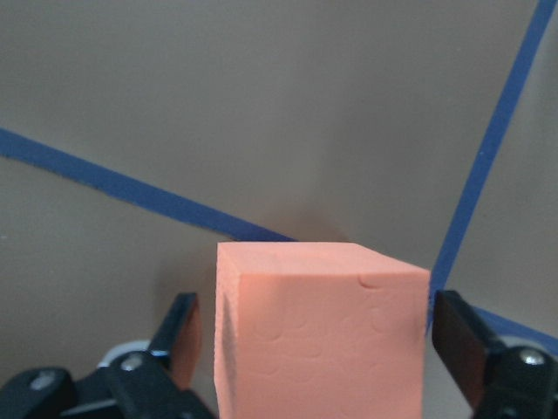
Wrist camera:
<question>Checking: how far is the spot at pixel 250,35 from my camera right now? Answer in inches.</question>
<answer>7.3 in</answer>
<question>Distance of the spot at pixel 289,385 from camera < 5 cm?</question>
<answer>no</answer>
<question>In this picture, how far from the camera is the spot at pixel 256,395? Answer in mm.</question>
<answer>118 mm</answer>
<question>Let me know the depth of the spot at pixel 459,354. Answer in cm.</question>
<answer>12.3 cm</answer>
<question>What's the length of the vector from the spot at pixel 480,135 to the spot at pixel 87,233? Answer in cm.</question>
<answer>19.6 cm</answer>
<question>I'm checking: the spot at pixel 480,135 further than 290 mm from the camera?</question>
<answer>no</answer>
